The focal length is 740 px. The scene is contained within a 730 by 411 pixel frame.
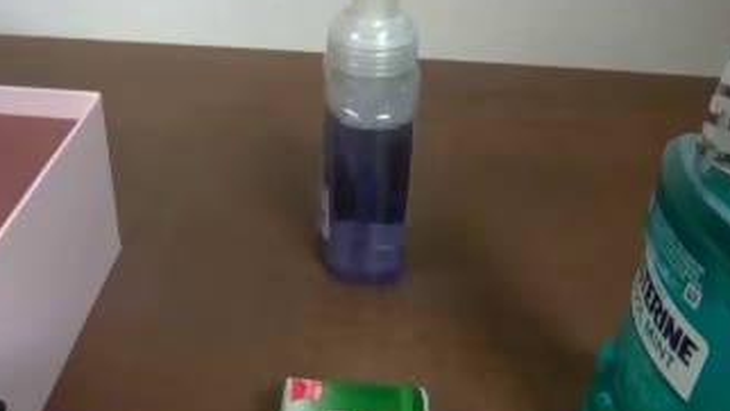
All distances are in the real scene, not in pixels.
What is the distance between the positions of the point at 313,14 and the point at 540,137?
217mm

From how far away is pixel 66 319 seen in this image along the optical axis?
1.049 feet

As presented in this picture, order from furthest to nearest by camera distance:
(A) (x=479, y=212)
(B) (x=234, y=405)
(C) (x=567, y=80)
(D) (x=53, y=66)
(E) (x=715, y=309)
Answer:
(C) (x=567, y=80) > (D) (x=53, y=66) > (A) (x=479, y=212) > (B) (x=234, y=405) > (E) (x=715, y=309)

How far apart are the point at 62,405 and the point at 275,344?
93 millimetres

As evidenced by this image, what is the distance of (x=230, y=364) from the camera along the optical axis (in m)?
0.330

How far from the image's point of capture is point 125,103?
52.2 cm

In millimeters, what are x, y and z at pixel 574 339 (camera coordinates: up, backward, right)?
(-62, -359, 98)

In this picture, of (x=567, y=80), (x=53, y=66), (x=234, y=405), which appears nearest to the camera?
(x=234, y=405)

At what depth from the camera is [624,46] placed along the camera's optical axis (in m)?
0.620

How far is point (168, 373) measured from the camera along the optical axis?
1.062 feet

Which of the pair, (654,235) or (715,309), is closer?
(715,309)

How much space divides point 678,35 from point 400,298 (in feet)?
1.290

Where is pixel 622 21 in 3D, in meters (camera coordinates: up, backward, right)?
(0.153, -0.608, 0.214)

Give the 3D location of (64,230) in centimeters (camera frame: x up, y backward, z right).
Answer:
(-1.0, -30.7, -12.7)

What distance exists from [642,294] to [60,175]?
0.738 ft

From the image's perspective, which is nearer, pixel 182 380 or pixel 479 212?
pixel 182 380

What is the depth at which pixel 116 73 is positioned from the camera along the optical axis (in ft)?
1.853

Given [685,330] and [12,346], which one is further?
[12,346]

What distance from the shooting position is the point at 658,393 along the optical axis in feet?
0.809

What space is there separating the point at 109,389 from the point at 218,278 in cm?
8.1

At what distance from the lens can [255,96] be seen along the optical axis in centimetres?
54.6

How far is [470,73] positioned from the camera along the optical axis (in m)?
0.605

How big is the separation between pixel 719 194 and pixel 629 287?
0.189 meters
